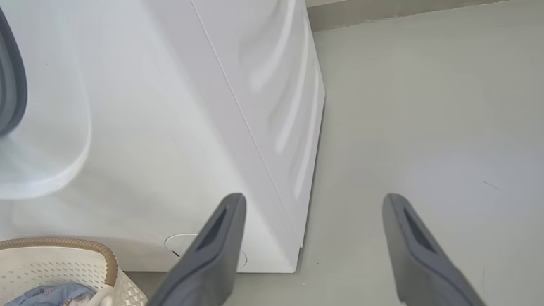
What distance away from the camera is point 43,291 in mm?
517

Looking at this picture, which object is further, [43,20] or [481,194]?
[481,194]

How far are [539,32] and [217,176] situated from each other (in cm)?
74.3

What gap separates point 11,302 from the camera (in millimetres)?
504

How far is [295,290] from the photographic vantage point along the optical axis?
45.3 centimetres

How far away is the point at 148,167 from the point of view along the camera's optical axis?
0.333 m

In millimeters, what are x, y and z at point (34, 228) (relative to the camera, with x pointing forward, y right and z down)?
(485, -316, 100)

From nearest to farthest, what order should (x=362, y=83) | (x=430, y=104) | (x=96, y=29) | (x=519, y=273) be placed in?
1. (x=96, y=29)
2. (x=519, y=273)
3. (x=430, y=104)
4. (x=362, y=83)

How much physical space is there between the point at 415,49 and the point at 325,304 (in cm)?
58.7

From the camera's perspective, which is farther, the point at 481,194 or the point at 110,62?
the point at 481,194

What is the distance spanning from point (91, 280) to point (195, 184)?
0.969 ft

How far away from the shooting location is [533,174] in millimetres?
452

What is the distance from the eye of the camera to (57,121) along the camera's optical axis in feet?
1.098

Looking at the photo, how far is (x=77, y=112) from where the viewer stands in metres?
0.312

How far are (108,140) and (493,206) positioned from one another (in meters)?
0.465

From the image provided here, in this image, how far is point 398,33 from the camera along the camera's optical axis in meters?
0.814

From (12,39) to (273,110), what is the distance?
0.789 feet

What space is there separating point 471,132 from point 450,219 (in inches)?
6.99

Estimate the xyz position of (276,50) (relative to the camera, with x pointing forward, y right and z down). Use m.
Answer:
(0.421, 0.007, -0.126)

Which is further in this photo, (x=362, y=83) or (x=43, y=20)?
(x=362, y=83)

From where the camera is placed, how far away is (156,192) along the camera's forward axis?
1.190ft

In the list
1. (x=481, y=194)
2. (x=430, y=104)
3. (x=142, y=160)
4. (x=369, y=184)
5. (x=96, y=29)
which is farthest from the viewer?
(x=430, y=104)

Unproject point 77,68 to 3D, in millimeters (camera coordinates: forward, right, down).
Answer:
(263, -142, -62)
